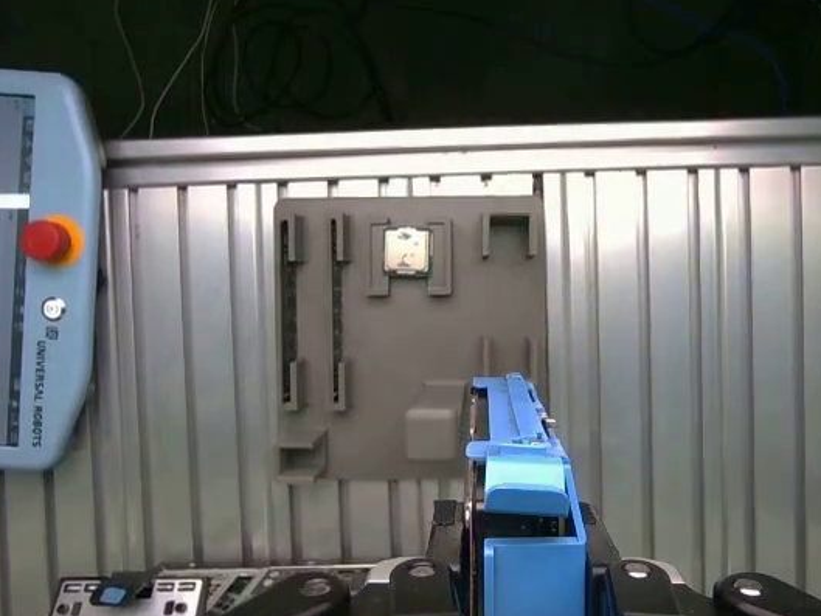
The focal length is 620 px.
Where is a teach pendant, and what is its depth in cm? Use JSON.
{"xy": [34, 300], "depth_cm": 44.8}
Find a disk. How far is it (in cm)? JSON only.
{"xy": [512, 425], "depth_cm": 17.0}
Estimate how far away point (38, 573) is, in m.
0.491
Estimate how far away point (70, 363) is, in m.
0.449
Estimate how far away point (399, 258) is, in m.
0.460
